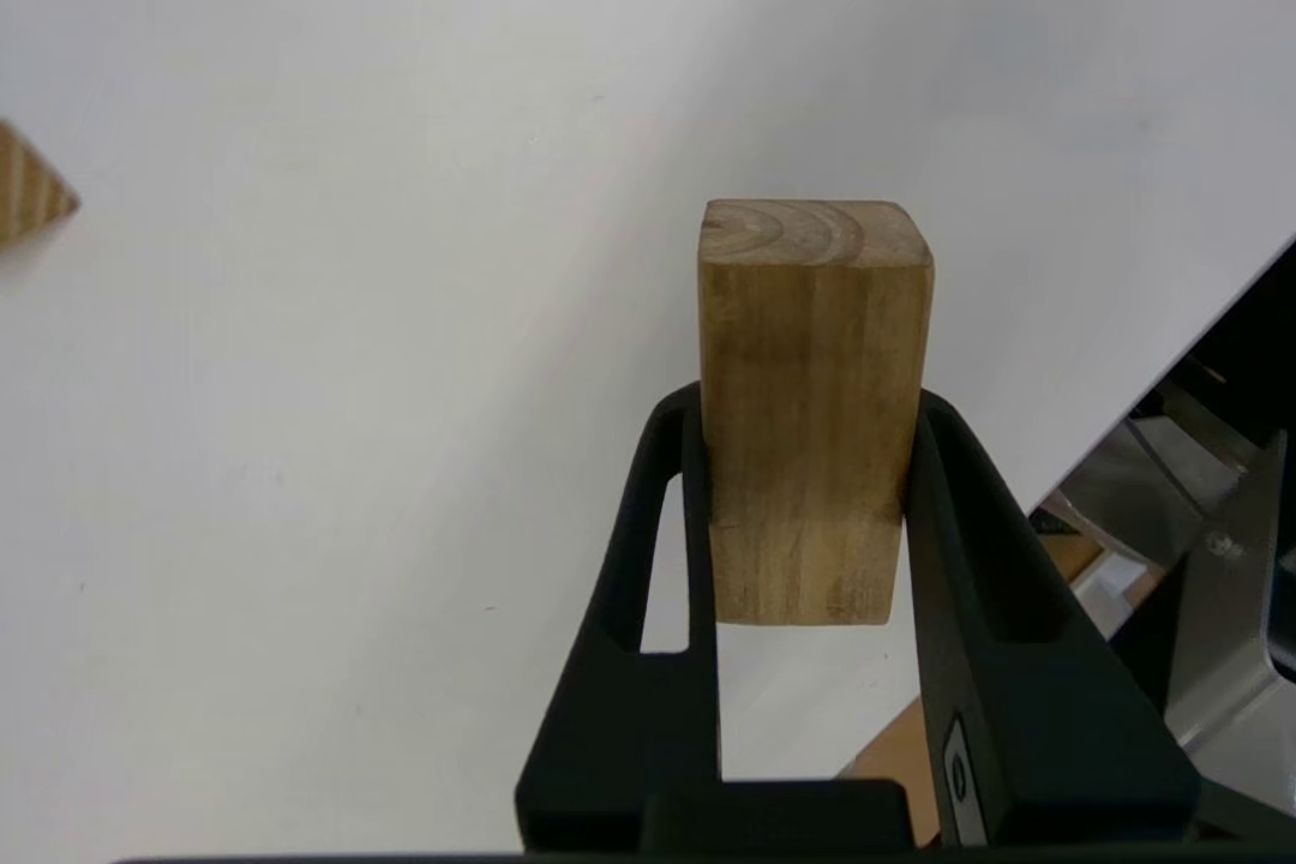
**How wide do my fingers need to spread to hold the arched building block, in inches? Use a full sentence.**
Side to side, the width of the arched building block is about 1.1 inches.

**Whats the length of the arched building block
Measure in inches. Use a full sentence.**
The maximum extent of the arched building block is roughly 2.5 inches.

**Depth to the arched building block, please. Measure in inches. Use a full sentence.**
From where the picture was taken, the arched building block is about 4.0 inches away.

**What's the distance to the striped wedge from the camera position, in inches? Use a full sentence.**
The camera's distance to the striped wedge comes out to 8.0 inches.

